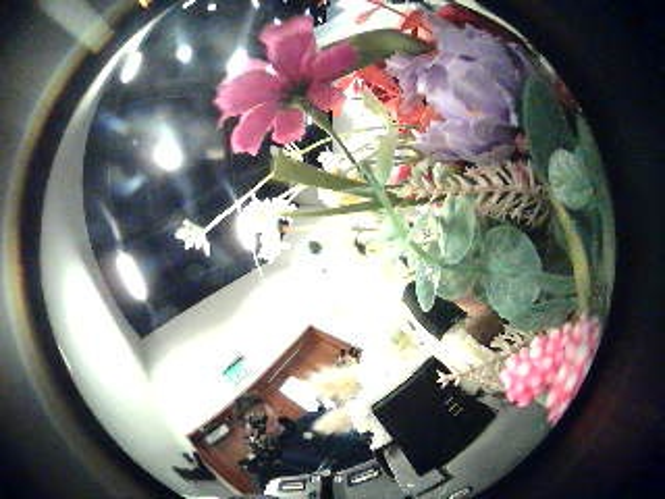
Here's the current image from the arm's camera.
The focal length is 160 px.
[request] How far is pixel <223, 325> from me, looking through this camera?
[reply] 5.3 feet
